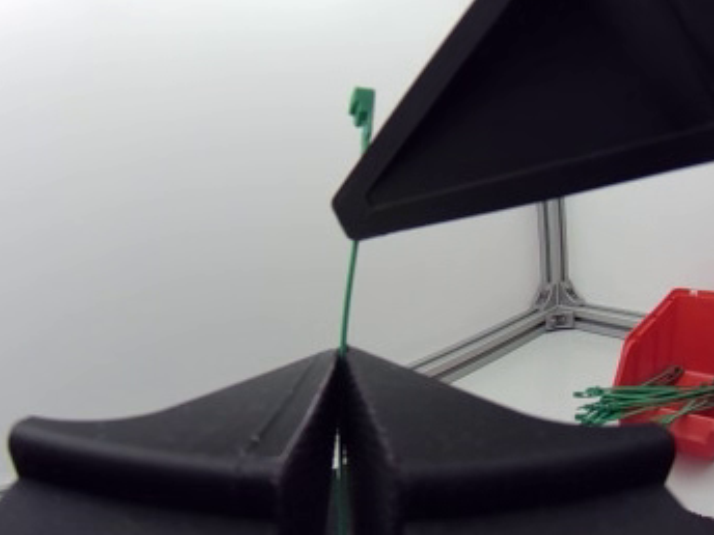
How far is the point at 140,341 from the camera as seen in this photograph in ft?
1.607

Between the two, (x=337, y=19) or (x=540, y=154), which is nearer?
(x=540, y=154)

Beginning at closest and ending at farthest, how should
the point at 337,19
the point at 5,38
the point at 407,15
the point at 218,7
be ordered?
the point at 5,38, the point at 218,7, the point at 337,19, the point at 407,15

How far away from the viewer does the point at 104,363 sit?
46.9 cm

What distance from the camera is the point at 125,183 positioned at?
46.4cm

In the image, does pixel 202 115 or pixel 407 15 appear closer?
pixel 202 115

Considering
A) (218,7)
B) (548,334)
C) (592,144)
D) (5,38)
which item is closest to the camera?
(592,144)

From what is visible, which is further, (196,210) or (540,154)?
(196,210)

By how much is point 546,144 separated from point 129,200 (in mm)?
481

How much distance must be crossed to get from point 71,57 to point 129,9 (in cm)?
8.8

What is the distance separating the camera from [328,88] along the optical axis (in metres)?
0.581

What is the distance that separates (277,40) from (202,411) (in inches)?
22.53

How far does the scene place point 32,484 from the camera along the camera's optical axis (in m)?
0.034

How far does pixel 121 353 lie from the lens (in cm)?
47.9

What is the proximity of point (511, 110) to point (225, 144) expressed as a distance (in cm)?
48.4

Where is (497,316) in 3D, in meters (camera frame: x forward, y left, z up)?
(0.790, -0.243, -0.087)

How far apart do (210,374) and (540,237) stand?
2.024 ft

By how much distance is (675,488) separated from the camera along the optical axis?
13.75 inches

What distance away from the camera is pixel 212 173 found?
0.516 metres

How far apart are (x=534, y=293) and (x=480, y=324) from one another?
0.151m

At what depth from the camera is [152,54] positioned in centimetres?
45.7

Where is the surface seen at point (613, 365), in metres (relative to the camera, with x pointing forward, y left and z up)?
(0.631, -0.389, -0.156)

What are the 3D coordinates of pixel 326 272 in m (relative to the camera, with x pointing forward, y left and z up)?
(0.611, 0.039, -0.007)
